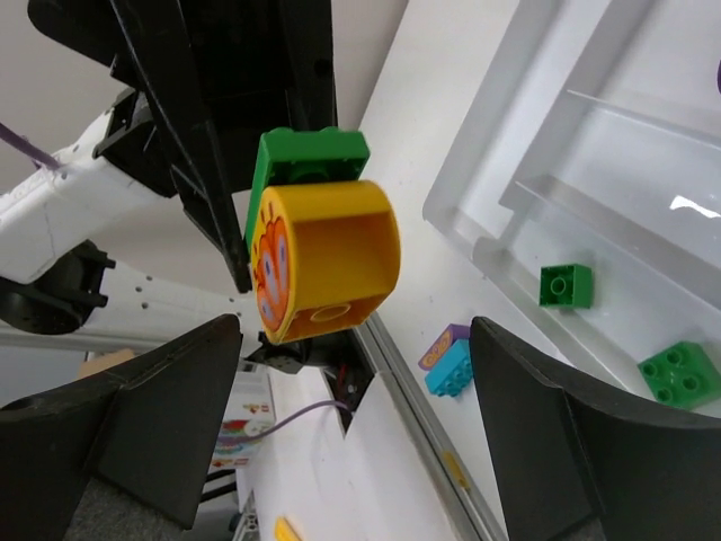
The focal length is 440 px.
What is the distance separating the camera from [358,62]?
2.428 ft

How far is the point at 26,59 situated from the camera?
58.9 cm

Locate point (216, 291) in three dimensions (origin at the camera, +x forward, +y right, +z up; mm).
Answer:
(873, -304, -47)

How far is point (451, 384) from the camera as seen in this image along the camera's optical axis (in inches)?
16.67

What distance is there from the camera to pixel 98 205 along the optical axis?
0.333 m

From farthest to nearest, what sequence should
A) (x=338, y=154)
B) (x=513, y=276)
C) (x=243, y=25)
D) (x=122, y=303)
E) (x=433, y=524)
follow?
1. (x=122, y=303)
2. (x=433, y=524)
3. (x=513, y=276)
4. (x=243, y=25)
5. (x=338, y=154)

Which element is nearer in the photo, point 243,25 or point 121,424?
point 121,424

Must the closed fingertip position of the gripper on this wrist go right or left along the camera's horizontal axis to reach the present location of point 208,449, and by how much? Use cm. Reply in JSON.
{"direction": "left", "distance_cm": 3.9}

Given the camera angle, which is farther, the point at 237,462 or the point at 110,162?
the point at 237,462

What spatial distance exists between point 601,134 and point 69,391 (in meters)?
0.381

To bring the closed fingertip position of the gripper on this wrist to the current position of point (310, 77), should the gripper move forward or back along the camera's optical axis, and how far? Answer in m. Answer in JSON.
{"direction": "forward", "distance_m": 0.033}

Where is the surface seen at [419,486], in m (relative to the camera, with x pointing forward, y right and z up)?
(0.458, 0.051, -0.228)

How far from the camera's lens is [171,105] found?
6.59 inches

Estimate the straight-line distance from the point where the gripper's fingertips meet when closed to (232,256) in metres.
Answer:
0.055

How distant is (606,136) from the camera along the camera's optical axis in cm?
34.3

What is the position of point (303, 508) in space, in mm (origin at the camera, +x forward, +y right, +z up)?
(700, -107, -385)

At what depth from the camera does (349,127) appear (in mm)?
791

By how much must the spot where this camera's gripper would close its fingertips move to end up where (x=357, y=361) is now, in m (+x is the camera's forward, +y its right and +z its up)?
(0.472, -0.012, -0.112)

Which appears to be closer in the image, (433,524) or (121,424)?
(121,424)

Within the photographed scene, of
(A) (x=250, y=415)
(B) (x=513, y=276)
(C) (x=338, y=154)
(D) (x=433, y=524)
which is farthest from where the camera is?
(A) (x=250, y=415)

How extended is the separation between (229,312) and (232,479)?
0.839 m

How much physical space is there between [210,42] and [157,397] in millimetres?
155

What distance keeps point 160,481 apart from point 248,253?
90 mm

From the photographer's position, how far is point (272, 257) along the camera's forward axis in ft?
0.430

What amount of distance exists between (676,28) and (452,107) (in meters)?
0.262

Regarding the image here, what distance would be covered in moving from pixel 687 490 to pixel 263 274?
0.396 ft

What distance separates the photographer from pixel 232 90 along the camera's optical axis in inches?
7.89
